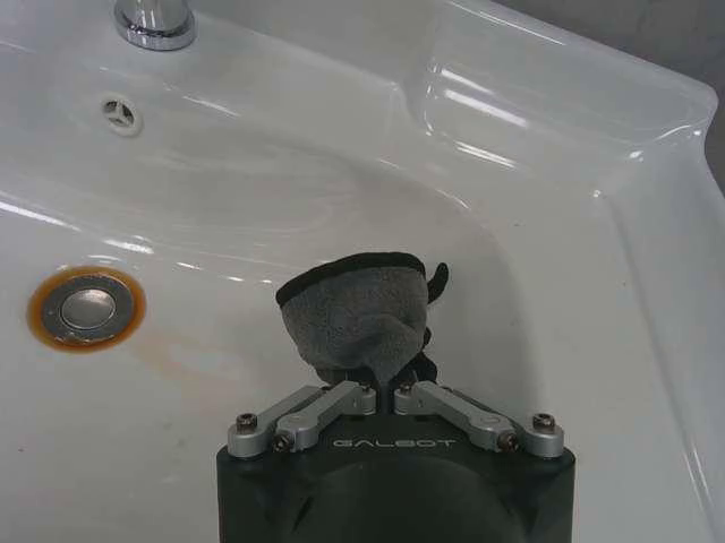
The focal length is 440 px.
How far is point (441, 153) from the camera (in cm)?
31.6
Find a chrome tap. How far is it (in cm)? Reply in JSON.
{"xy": [154, 24], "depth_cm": 28.1}
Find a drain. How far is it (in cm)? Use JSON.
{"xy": [87, 309], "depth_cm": 30.7}
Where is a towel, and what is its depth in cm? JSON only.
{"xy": [357, 318], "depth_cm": 19.2}
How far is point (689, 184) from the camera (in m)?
0.31
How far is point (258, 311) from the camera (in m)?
0.33
